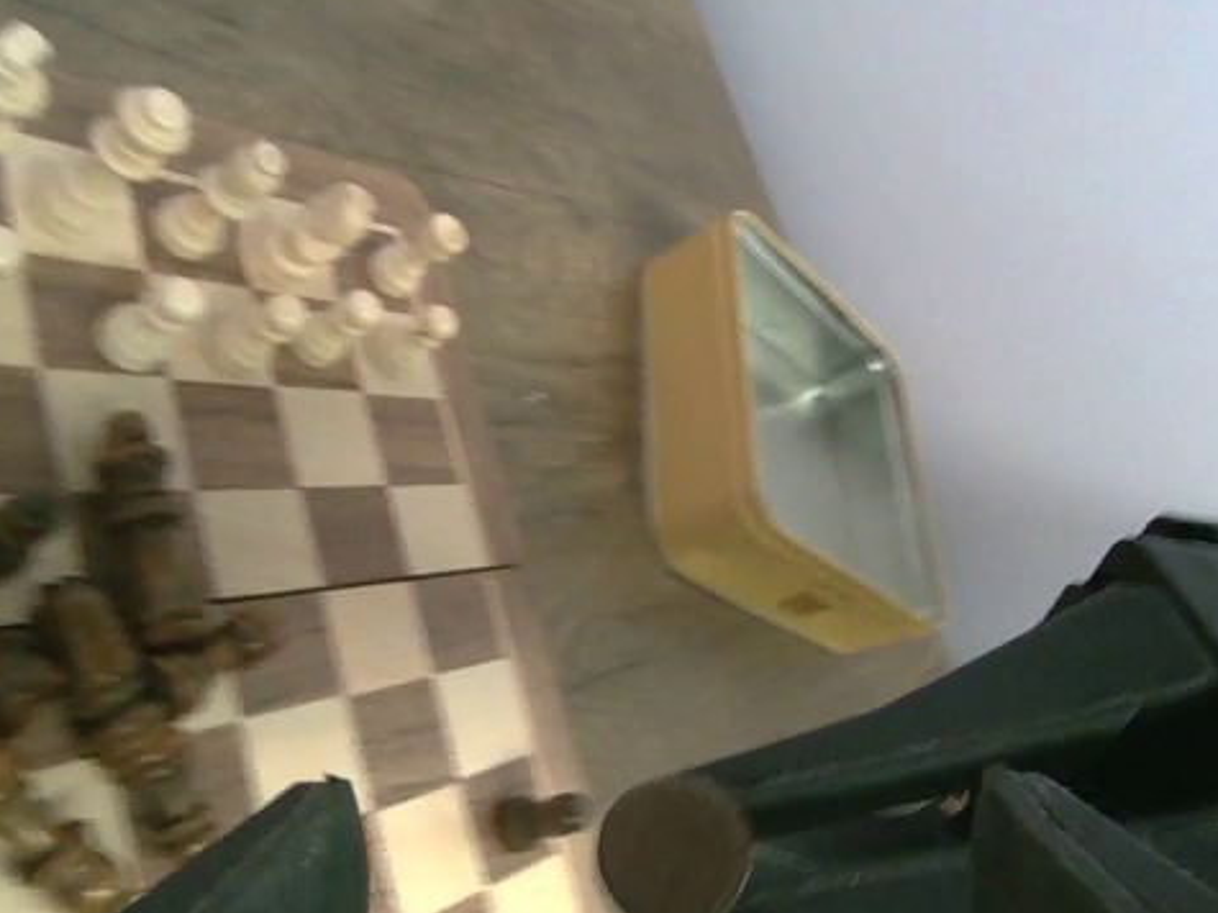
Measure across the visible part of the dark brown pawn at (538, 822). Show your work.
Actual size ≈ 2.6 cm
Edges: (493, 825), (583, 821)
Size in pixels = √((583 - 493)² + (825 - 821)²) = 90 px
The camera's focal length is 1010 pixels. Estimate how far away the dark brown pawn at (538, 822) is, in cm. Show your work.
Distance from the camera = focal length × actual size / size in pixels = 1010 × 2.6 / 90 = 29.2 cm
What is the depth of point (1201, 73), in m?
0.618
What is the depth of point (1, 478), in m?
0.210
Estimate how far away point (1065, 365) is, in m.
0.672
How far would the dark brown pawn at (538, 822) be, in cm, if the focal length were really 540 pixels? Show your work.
Distance from the camera = focal length × actual size / size in pixels = 540 × 2.6 / 90 = 15.6 cm
